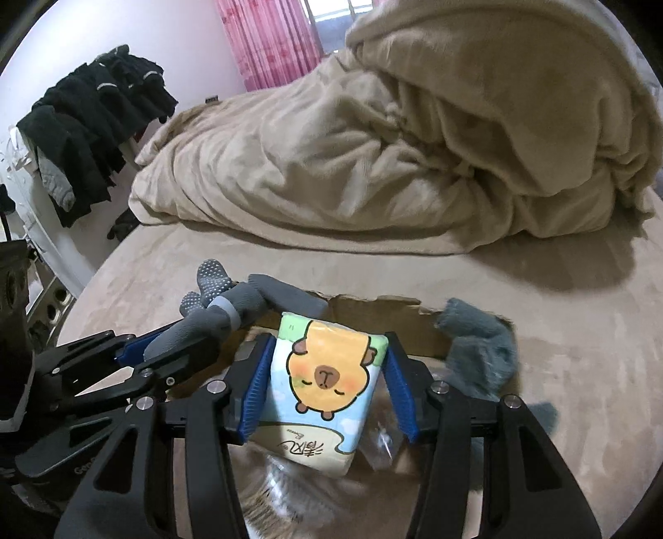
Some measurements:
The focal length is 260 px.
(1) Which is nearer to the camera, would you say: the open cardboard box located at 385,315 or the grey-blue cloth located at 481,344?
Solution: The grey-blue cloth.
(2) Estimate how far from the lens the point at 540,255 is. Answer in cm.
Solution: 25.5 cm.
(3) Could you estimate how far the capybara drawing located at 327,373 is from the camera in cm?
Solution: 9.5 cm.
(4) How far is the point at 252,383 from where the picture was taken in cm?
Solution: 8.2 cm.
